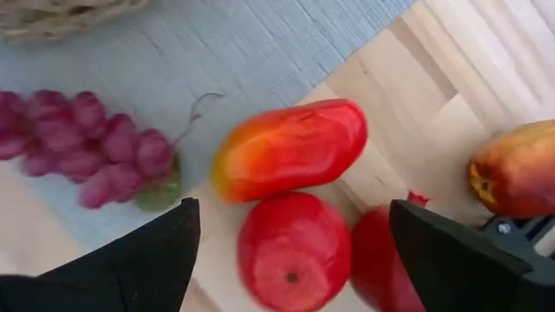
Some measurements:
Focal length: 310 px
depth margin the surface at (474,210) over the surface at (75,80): 4.4 cm
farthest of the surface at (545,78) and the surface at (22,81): the surface at (545,78)
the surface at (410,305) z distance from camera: 19.4 cm
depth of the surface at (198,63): 24.6 cm
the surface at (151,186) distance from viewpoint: 21.2 cm
